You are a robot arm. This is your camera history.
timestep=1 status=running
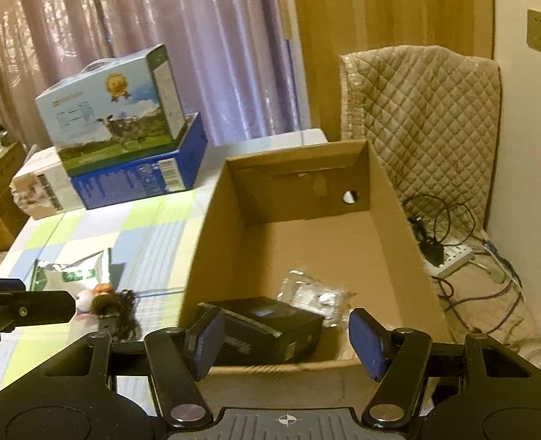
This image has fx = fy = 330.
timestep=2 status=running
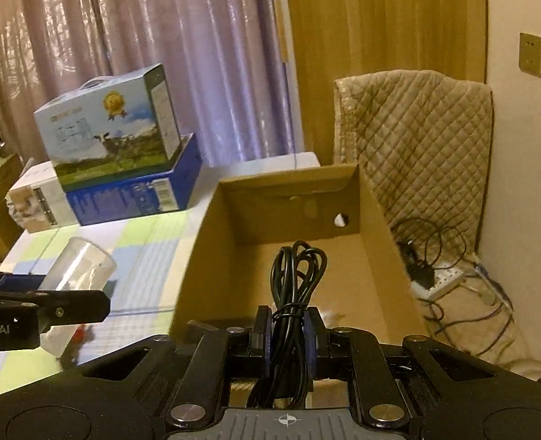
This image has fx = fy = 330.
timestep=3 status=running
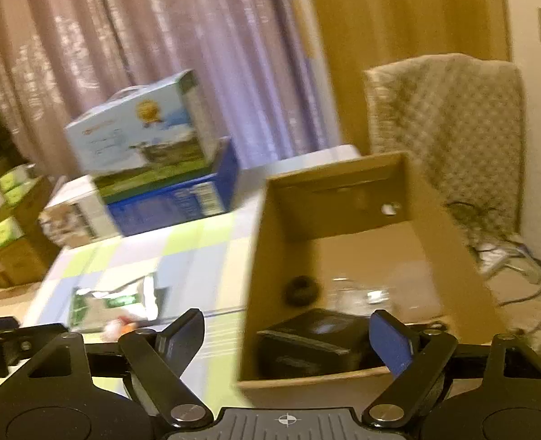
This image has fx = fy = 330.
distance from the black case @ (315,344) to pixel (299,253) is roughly 11.0 in
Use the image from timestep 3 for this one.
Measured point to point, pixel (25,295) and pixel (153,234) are 38.7 in apart.
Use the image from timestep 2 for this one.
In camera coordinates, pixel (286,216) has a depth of 20.5 in.
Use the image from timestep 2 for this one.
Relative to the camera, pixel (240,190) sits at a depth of 19.6 in.
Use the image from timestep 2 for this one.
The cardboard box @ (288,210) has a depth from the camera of 20.2 in.
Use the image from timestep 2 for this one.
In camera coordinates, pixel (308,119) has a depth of 30.7 in.
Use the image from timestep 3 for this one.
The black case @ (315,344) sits 10.1 in from the camera.
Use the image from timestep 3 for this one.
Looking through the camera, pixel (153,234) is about 28.1 in away.
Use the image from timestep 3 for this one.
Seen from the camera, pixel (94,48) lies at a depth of 54.0 in.
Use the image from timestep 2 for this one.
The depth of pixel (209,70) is 57.3 in.
